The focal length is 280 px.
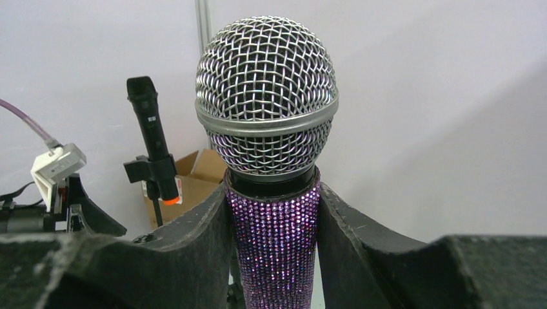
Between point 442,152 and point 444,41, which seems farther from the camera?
point 442,152

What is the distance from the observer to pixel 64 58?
60.6 centimetres

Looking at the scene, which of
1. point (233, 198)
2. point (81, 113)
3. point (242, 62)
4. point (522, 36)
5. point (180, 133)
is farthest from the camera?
point (180, 133)

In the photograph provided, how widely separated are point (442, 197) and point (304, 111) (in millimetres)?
697

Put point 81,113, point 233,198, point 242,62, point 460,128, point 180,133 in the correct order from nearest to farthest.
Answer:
1. point 242,62
2. point 233,198
3. point 460,128
4. point 81,113
5. point 180,133

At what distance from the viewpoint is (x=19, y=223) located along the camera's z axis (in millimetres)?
313

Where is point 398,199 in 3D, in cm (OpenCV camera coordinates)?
(31.9, 11.3, 71.6)

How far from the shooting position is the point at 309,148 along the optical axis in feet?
0.32

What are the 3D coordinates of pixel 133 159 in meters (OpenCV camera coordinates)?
(-0.408, 0.011, 0.790)

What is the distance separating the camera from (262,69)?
0.277 ft

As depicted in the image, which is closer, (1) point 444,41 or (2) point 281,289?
(2) point 281,289

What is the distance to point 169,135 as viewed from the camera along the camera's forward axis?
87.7 cm

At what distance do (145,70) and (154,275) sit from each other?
2.717 ft

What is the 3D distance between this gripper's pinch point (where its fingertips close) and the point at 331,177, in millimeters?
682

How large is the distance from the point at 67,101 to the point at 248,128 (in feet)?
2.38

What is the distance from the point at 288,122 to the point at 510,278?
0.210 ft

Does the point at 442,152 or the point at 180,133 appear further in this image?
the point at 180,133

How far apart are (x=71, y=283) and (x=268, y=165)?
6.7 cm

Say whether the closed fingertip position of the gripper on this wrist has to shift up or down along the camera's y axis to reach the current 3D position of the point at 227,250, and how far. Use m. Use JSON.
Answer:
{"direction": "down", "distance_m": 0.023}

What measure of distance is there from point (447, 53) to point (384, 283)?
2.121 feet

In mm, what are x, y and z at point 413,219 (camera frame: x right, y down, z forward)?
(354, 164, 711)

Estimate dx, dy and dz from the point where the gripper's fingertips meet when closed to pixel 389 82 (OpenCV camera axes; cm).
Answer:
(26.3, -18.6, 49.0)

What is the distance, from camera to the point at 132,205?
0.82m

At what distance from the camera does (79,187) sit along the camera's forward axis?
394 millimetres

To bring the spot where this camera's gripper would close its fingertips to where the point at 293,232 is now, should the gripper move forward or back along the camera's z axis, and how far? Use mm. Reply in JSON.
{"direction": "back", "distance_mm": 37}

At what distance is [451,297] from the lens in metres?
0.04

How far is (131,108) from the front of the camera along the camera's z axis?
75.5 cm
